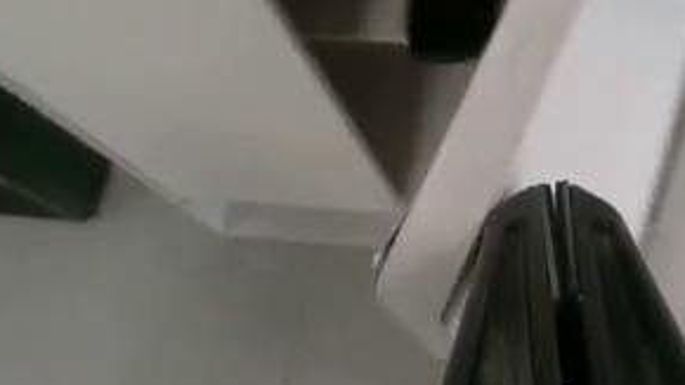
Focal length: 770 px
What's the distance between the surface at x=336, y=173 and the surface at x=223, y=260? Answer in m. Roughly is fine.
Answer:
They're about 0.32 m apart.
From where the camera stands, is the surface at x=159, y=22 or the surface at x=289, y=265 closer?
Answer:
The closer one is the surface at x=159, y=22.
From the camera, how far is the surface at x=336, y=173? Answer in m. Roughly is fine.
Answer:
About 0.87 m.
